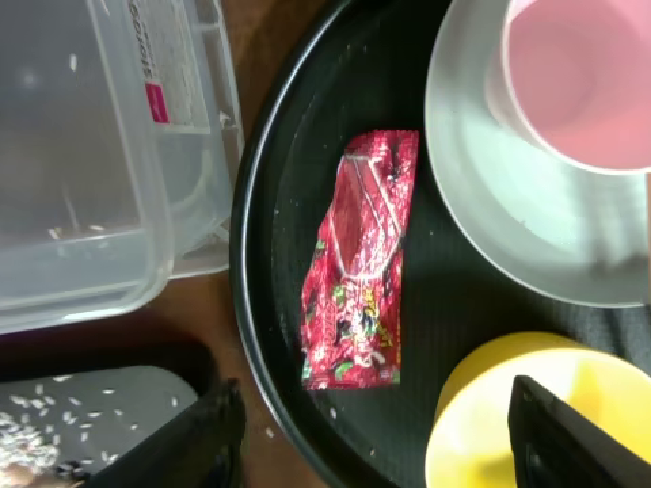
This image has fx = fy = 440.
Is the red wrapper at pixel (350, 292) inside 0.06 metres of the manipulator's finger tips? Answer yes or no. No.
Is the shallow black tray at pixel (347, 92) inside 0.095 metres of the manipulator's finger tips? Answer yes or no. No.
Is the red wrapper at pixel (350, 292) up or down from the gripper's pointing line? Down.
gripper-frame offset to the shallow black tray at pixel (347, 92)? 0.016 metres to the left, 0.044 metres up and 0.154 metres forward.
